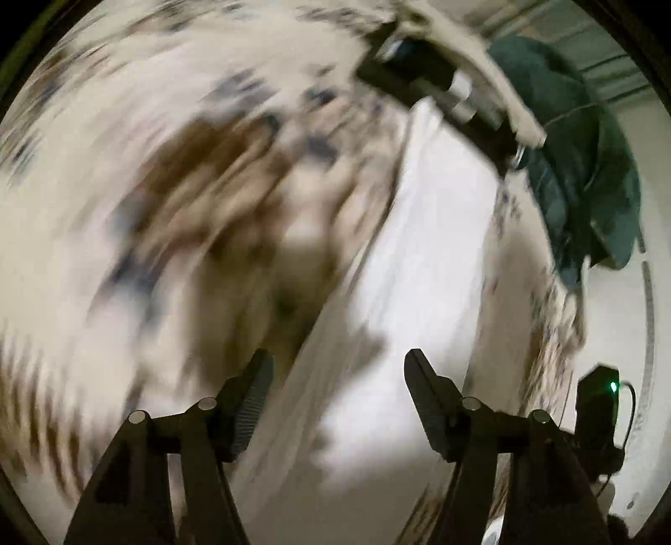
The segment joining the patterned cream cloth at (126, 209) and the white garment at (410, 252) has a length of 23.9 centimeters.
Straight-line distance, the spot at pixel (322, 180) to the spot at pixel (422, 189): 11.1 centimeters.
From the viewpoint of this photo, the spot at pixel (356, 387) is 19.4 centimeters away.
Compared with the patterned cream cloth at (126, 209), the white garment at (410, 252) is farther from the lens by 9.3 centimeters.
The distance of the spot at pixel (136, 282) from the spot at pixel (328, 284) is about 14.2 centimeters.
